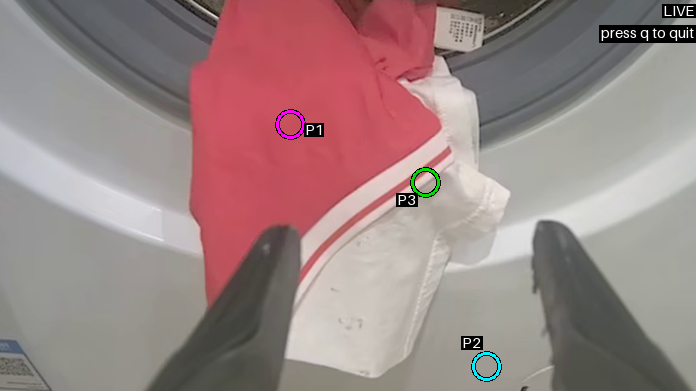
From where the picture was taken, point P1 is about 29.3 centimetres away.
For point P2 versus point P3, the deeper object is point P2.
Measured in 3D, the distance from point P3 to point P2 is 21.1 centimetres.
